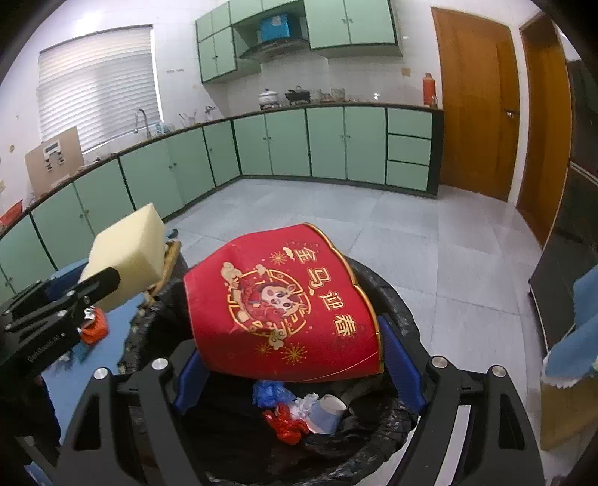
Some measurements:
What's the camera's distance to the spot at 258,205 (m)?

around 1.871 metres

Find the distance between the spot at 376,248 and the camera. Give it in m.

around 1.226 metres

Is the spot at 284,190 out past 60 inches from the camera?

yes

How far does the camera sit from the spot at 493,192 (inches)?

around 67.5 inches

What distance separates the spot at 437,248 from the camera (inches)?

around 45.9 inches

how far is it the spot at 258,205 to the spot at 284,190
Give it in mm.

around 342 millimetres

